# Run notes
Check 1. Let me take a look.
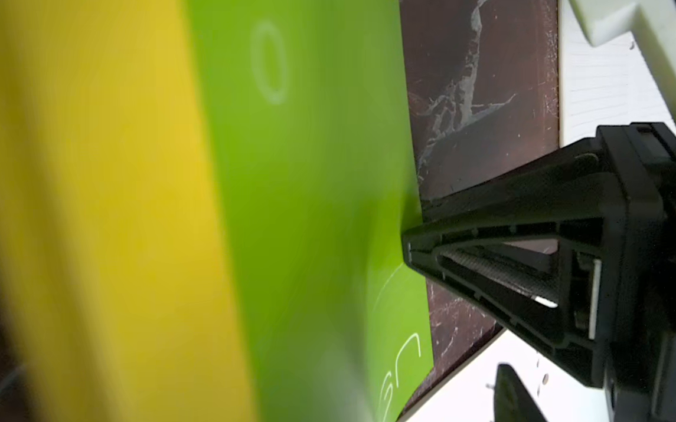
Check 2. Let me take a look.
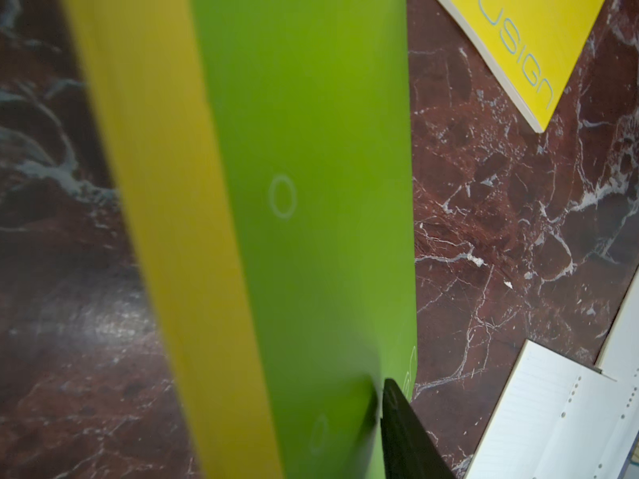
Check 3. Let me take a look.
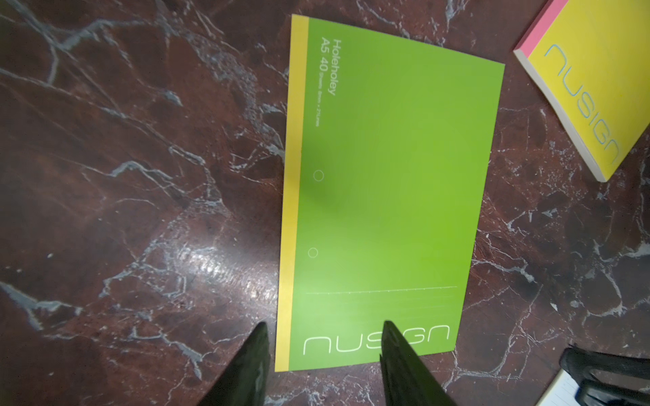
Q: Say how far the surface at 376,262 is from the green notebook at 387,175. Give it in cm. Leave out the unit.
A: 5.9
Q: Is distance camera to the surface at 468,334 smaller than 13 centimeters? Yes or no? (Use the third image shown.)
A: No
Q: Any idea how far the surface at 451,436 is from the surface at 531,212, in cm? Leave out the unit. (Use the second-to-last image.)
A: 19.8
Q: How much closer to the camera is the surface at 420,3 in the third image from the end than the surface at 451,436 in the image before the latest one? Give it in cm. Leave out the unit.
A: 8.0
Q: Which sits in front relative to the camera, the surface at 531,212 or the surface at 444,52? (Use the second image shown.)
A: surface at 444,52
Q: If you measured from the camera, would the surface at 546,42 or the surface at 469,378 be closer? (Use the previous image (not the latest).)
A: surface at 546,42
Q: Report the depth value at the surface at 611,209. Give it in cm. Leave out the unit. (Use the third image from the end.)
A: 9.9
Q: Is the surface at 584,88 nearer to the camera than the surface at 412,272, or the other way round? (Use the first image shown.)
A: surface at 412,272
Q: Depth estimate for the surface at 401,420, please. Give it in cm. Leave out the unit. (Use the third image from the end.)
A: 18.5
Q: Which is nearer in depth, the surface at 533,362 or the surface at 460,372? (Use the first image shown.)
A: surface at 460,372
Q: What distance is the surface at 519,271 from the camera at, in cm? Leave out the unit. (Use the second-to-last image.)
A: 22.6
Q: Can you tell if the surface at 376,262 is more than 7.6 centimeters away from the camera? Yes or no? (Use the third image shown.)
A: Yes
